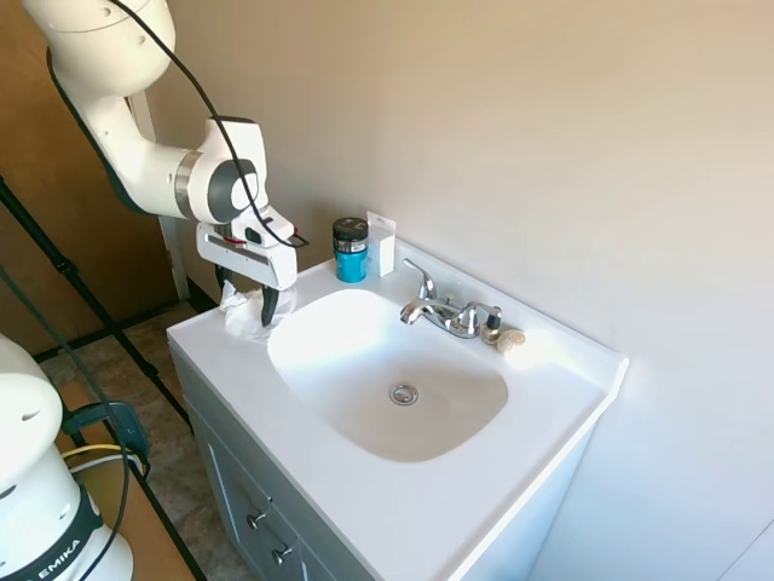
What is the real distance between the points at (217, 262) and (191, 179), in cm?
24.1
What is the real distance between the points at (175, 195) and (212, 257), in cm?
22.2
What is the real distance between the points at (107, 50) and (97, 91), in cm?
6.5
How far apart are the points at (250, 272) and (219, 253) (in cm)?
7.3
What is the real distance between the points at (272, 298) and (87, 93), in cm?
40.9
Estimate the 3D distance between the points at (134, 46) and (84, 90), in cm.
9.2
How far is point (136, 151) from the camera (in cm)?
60.7
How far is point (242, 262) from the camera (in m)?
0.778
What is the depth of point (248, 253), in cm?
76.5
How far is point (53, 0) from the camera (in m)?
0.369
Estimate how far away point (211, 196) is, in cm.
60.0
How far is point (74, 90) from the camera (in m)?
0.474
